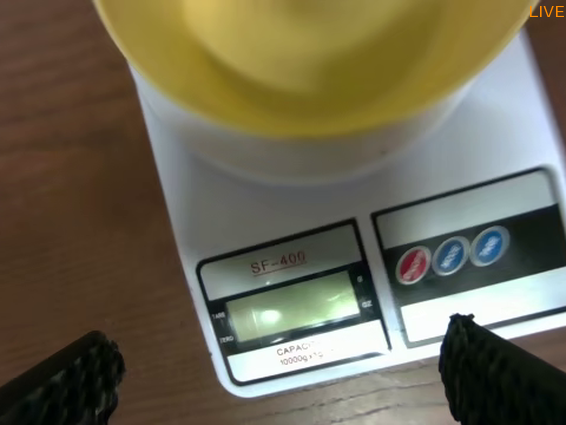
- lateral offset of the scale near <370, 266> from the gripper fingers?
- Lining my fingers up with the scale near <370, 266> takes a sideways move of 36 millimeters right.
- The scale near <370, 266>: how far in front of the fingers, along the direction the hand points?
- The remaining forward travel before the fingers are even with the scale near <370, 266> is 54 millimeters.
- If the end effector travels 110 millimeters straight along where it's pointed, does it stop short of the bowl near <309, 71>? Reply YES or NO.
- NO.
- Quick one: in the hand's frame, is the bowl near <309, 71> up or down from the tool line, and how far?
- According to the wrist camera, the bowl near <309, 71> sits relative to the claw's center line at 58 millimeters up.
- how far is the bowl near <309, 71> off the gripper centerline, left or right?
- The sideways correction needed to align the end effector with the bowl near <309, 71> is 11 millimeters right.
